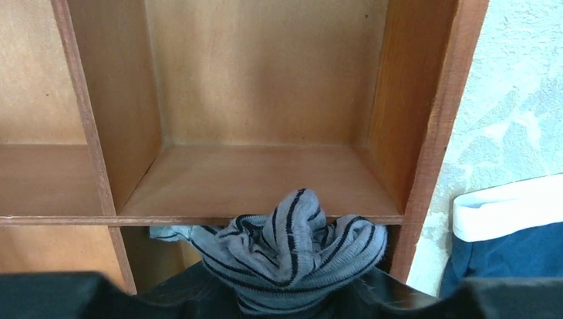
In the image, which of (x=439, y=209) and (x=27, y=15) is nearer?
(x=27, y=15)

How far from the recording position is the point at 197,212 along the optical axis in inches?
3.96

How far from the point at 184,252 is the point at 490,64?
0.471 feet

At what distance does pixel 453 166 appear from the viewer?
0.425ft

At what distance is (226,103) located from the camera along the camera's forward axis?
115 millimetres

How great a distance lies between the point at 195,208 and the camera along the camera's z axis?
102mm

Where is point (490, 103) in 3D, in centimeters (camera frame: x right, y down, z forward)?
(7.4, -2.0, 11.6)

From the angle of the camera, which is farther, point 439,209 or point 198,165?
point 439,209

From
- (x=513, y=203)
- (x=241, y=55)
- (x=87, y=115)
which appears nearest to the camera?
(x=87, y=115)

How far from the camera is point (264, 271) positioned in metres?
0.09

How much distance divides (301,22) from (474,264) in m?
0.14

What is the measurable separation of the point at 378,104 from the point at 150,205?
0.260 feet

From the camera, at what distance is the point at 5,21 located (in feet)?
0.33

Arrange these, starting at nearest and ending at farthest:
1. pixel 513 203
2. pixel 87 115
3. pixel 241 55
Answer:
pixel 87 115 < pixel 241 55 < pixel 513 203

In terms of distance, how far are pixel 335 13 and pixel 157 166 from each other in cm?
7.8

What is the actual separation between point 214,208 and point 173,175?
0.02 m

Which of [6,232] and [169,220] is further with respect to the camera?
[6,232]

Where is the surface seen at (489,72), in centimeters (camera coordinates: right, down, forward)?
(7.0, -2.9, 11.0)

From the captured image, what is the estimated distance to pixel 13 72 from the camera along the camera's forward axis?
10.7 cm

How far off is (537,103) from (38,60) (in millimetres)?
169

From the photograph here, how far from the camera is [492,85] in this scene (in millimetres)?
113

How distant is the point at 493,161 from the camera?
0.422 feet

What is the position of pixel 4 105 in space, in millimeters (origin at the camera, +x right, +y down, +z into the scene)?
(-93, -18, 113)
